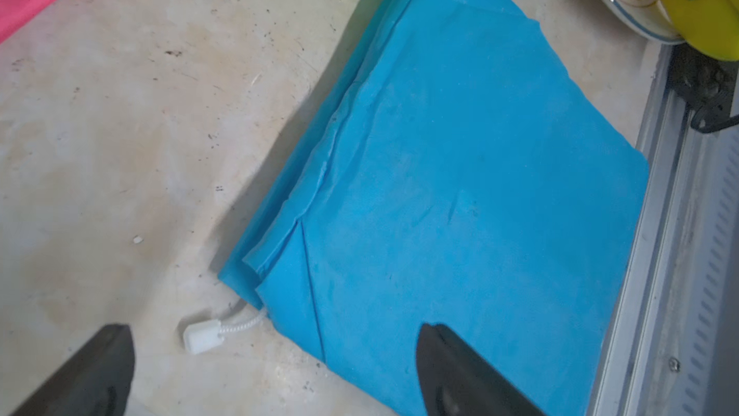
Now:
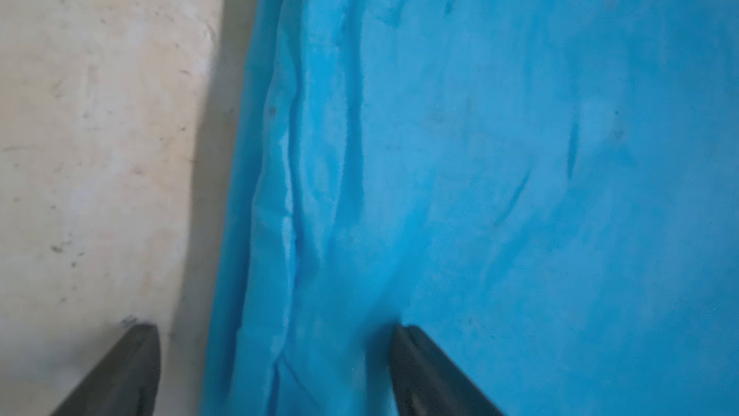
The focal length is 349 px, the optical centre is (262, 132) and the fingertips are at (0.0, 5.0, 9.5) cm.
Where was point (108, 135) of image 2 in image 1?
[253, 103]
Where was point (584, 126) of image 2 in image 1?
[459, 201]
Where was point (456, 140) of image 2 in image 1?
[402, 174]
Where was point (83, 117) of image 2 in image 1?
[248, 91]
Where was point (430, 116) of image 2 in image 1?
[394, 157]
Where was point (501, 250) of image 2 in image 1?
[412, 240]
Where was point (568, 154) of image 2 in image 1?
[450, 210]
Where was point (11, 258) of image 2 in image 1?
[191, 128]
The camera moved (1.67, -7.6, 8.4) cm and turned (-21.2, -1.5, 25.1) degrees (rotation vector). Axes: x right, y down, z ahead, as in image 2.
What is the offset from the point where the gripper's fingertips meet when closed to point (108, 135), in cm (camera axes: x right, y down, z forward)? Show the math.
Match in image 1: (253, 103)
Lens distortion: small
Corrected for the turn = (253, 103) rotated by (21.2, 1.5, -25.1) degrees = (219, -28)
Disparity in y = -28 - 135 = -163 px
Pixels from centre = -28 - 132 = -160 px
Depth = (focal length × move down - pixels from centre × move ahead) / disparity = (349 × (-7.6) - (-160) × 8.4) / (-163) = (-2652.4 - (-1344)) / (-163) = -1308.4 / (-163) = 8.0 cm
Right of the camera = (x - centre x) × depth / focal length = (108 - 262) × 8.0 / 349 = -3.5 cm
Down from the camera = (y - centre y) × depth / focal length = (135 - 132) × 8.0 / 349 = 0.1 cm
Offset = (right, down, depth) - fingertips = (-3.5, 0.1, 8.0) - (0.0, 5.0, 9.5) = (-3.5, -4.9, -1.5) cm
Between the fingers? no
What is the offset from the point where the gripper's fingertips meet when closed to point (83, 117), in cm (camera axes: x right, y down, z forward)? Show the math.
Match in image 1: (248, 91)
Lens distortion: small
Corrected for the turn = (248, 91) rotated by (21.2, 1.5, -25.1) degrees = (208, -38)
Disparity in y = -38 - 117 = -155 px
Pixels from centre = -38 - 132 = -170 px
Depth = (focal length × move down - pixels from centre × move ahead) / disparity = (349 × (-7.6) - (-170) × 8.4) / (-155) = (-2652.4 - (-1428)) / (-155) = -1224.4 / (-155) = 7.9 cm
Right of the camera = (x - centre x) × depth / focal length = (83 - 262) × 7.9 / 349 = -4.1 cm
Down from the camera = (y - centre y) × depth / focal length = (117 - 132) × 7.9 / 349 = -0.3 cm
Offset = (right, down, depth) - fingertips = (-4.1, -0.3, 7.9) - (0.0, 5.0, 9.5) = (-4.1, -5.3, -1.6) cm
Between the fingers? no
